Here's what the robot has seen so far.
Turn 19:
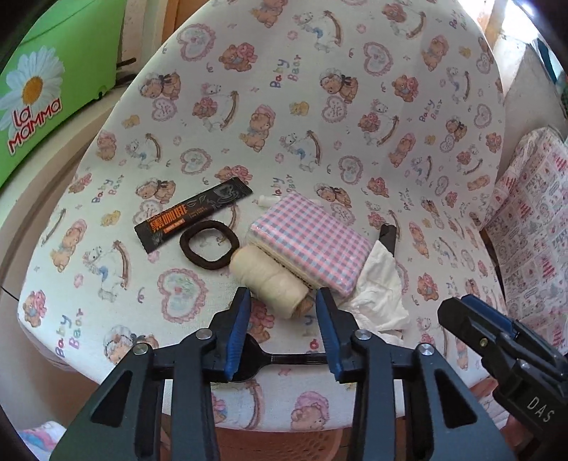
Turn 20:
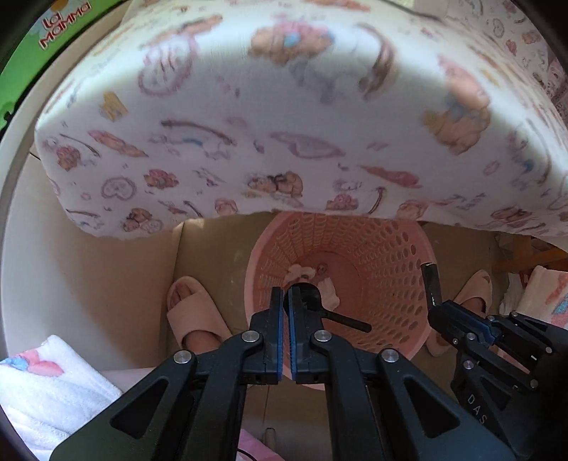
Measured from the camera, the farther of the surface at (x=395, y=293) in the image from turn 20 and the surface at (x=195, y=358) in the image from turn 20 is the surface at (x=395, y=293) in the image from turn 20.
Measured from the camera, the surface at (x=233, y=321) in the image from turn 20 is 425 mm away.
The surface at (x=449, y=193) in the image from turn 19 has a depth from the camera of 270 mm.
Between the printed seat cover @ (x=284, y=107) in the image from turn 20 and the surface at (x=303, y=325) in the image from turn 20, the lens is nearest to the printed seat cover @ (x=284, y=107) in the image from turn 20.
